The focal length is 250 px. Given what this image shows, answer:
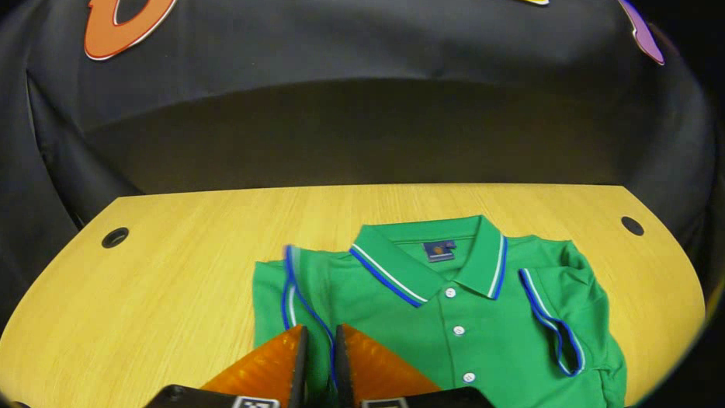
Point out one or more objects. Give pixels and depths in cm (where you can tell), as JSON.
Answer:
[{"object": "green polo shirt", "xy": [483, 337], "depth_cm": 15.1}, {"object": "wooden table", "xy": [149, 298]}]

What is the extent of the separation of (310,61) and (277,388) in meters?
0.289

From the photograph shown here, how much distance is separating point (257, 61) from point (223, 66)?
0.133 feet

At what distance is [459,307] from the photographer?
182mm

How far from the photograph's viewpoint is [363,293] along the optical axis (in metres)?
0.204

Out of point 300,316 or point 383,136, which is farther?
point 383,136

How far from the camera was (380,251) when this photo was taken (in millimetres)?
241

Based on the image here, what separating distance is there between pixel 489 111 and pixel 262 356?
0.352 metres

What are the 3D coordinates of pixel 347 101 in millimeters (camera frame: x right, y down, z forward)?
(-13, -130, 256)

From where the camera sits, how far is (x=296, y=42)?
0.655 feet

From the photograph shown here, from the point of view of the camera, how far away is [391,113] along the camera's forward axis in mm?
272

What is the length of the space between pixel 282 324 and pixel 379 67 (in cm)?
28.7

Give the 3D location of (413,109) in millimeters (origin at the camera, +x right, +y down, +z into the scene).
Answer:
(63, -124, 267)

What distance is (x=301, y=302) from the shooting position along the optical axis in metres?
0.181

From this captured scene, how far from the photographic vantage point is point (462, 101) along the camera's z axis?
0.263 m

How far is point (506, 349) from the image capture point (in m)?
0.138

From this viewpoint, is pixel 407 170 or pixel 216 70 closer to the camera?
pixel 216 70
